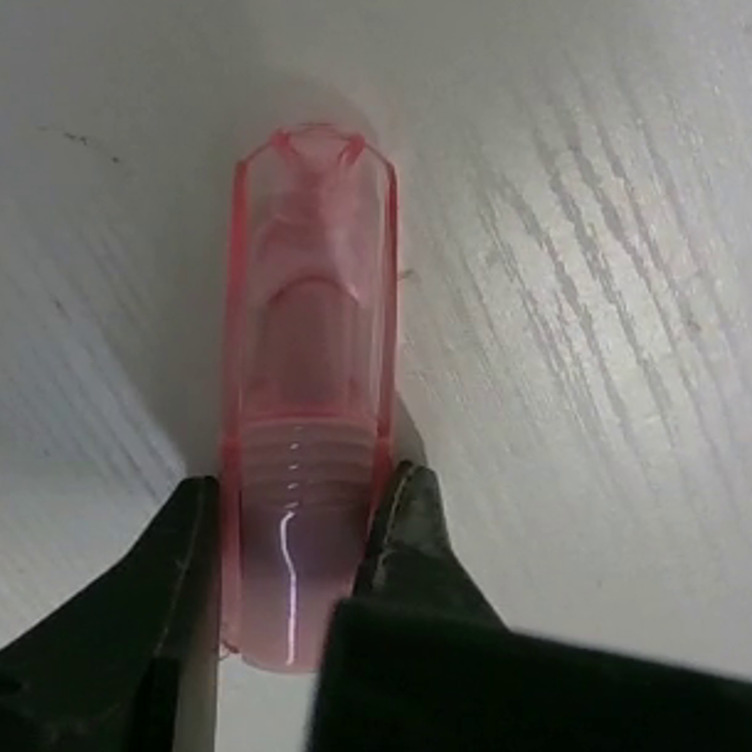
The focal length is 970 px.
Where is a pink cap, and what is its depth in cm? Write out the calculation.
Pixel: (304, 385)
Edge pixels: (222, 397), (392, 401)
Size in pixels = sqrt((392 - 222)^2 + (401 - 397)^2) = 170 px
True size: about 2.4 cm
Depth = focal length * true size / size in pixels = 970 * 2.4 / 170 = 13.7 cm
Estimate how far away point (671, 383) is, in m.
0.142
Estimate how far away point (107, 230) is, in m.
0.131
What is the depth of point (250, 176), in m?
0.124
